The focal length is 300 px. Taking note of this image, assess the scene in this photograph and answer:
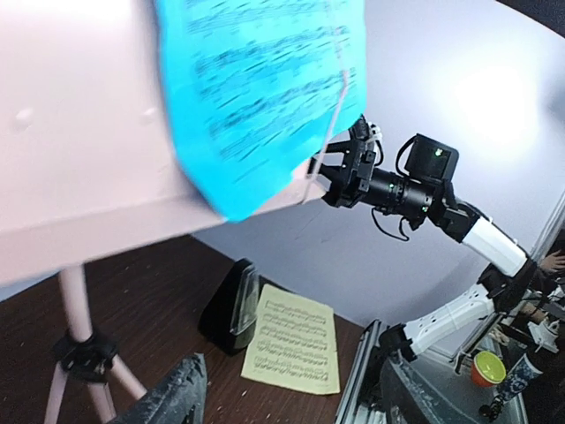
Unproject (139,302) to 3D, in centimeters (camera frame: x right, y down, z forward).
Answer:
(-34.5, 18.6, 60.2)

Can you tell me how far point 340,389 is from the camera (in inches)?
22.31

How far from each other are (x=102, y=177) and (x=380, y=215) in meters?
0.694

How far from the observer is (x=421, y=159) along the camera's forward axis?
1.256 feet

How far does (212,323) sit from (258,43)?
21.12 inches

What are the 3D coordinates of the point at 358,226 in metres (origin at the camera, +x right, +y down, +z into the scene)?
(0.178, 0.015, 0.767)

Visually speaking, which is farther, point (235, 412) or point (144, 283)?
point (144, 283)

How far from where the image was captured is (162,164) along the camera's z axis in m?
0.147

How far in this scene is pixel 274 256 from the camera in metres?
0.889

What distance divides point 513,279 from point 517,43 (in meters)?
0.535

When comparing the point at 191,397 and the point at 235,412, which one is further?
the point at 235,412

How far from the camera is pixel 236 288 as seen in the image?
527 mm

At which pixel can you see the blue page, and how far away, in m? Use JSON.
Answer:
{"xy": [256, 79], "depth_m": 0.174}

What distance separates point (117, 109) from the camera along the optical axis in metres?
0.116

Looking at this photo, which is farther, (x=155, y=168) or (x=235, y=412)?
(x=235, y=412)

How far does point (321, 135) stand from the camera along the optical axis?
24.4 centimetres

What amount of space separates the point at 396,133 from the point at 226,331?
0.581 metres

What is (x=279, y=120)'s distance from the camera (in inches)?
7.95
